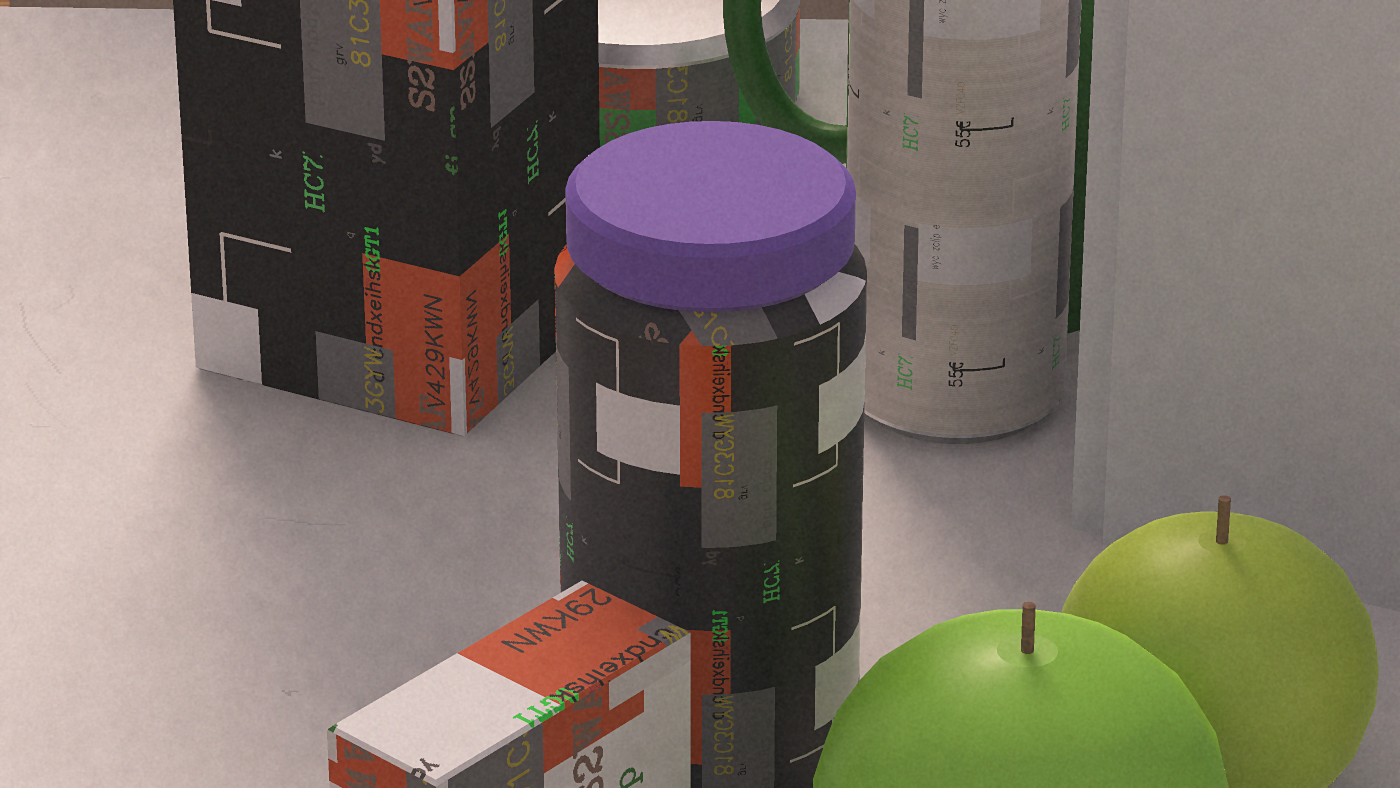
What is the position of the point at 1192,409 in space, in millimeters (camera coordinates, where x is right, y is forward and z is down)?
(110, 1045, 3)

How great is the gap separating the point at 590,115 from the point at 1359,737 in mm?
278

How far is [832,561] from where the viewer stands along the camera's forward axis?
3.113 ft

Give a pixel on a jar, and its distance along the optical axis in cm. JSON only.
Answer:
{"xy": [720, 424], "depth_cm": 91.9}

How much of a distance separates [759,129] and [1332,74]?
13.1 centimetres

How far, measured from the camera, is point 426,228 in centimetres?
109.1

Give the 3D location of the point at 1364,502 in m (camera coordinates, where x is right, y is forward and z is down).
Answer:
(0.147, 1.038, 0.024)

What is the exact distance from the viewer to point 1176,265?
103.0 centimetres

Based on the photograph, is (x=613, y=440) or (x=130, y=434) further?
(x=130, y=434)

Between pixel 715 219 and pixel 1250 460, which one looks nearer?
pixel 715 219

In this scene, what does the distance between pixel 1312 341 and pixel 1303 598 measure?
96 mm

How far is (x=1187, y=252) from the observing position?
1.027 metres

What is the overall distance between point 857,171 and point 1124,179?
0.280ft

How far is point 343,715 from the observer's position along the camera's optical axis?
3.317ft

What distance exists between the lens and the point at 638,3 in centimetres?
124.4

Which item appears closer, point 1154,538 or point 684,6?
point 1154,538

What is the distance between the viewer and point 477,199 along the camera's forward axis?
1.092 m

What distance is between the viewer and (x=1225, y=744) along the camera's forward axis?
0.939m
